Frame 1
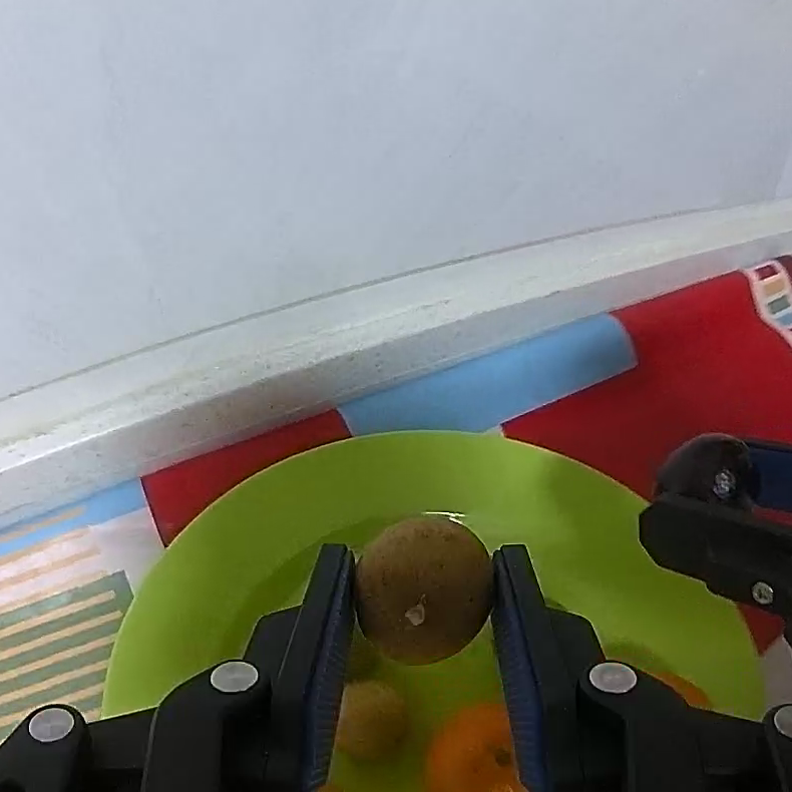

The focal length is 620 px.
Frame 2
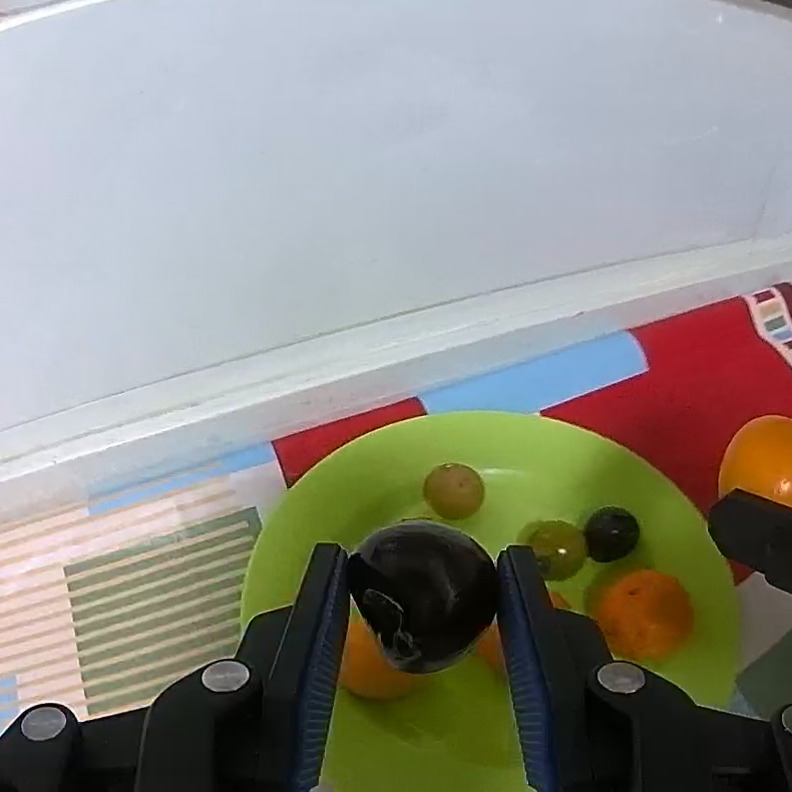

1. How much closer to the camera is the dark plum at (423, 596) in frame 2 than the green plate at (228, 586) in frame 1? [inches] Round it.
3 inches
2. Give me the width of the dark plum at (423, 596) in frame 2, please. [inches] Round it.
1 inch
